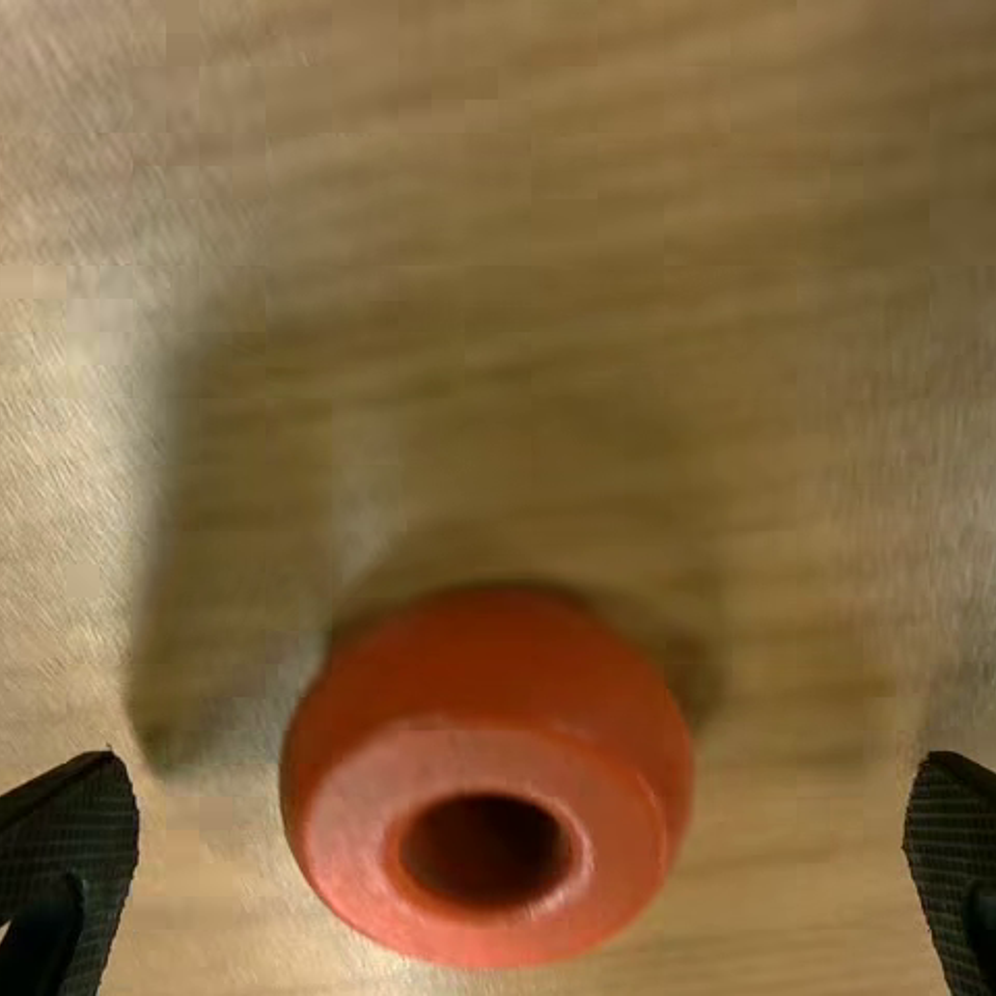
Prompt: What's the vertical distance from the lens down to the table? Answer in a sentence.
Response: The camera is at 74mm.

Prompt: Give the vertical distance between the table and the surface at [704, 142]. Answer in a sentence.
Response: Its height is 0mm.

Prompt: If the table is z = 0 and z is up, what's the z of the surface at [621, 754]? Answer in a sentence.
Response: It's 20mm up.

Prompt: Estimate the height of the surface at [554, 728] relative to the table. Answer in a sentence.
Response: Its height is 20mm.

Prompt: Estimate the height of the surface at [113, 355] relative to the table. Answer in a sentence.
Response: It's 0mm up.

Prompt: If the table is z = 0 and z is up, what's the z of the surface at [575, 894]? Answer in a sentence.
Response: It's 20mm up.

